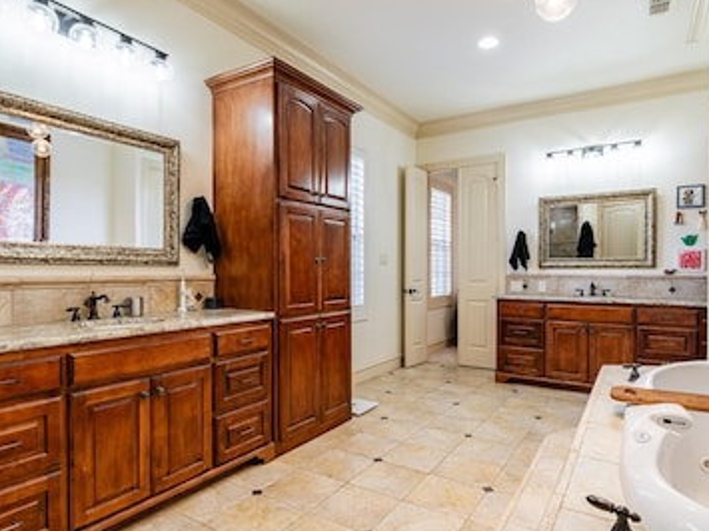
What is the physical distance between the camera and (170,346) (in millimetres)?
2097

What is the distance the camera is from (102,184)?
7.97 ft

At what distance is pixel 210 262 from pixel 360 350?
1.98 metres

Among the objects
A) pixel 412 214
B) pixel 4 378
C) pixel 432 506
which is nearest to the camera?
pixel 4 378

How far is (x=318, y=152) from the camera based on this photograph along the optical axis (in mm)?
3043

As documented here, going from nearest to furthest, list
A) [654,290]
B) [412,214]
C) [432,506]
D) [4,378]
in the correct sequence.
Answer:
[4,378], [432,506], [654,290], [412,214]

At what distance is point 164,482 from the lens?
204cm

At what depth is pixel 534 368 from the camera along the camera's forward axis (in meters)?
4.19

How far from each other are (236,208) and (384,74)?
7.09 ft

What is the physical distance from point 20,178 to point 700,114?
16.9 feet

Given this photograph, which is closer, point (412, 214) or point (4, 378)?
point (4, 378)

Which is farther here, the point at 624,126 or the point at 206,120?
the point at 624,126

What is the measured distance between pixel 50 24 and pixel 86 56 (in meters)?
0.20

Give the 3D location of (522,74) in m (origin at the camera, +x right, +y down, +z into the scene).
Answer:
(1.55, -1.73, 4.05)

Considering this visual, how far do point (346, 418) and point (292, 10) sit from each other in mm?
2973

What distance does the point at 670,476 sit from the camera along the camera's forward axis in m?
1.31

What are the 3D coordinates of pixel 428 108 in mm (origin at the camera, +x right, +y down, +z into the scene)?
(836, -1729, 4935)

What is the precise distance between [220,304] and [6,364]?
1.42 metres

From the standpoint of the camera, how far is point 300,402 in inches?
112

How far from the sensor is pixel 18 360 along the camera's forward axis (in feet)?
5.21

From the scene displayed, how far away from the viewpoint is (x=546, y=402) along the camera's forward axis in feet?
12.1

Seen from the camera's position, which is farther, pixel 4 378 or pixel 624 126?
pixel 624 126

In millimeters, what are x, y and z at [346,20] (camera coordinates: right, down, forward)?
(-52, -1763, 3253)
